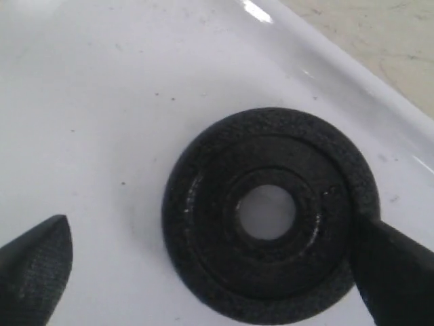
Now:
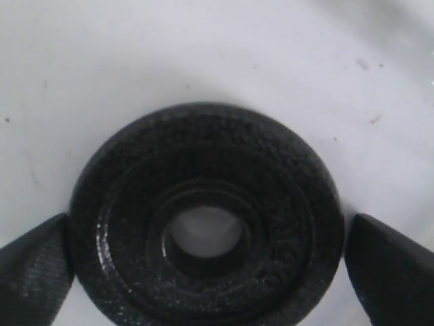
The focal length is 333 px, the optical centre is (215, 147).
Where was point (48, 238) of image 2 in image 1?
on the gripper
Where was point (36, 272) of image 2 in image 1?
on the gripper
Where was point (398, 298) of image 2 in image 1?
on the gripper
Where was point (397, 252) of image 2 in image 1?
on the gripper
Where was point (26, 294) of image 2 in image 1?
on the gripper
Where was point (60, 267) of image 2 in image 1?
on the gripper
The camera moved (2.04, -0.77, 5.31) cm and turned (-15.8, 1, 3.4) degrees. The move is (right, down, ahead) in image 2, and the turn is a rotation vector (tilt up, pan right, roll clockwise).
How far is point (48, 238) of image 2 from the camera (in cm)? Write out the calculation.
In image 1: it moves with the camera, so can't triangulate
Depth by eye ~ 10.0 cm
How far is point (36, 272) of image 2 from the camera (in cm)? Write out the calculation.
In image 1: it moves with the camera, so can't triangulate
Depth by eye ~ 9.5 cm
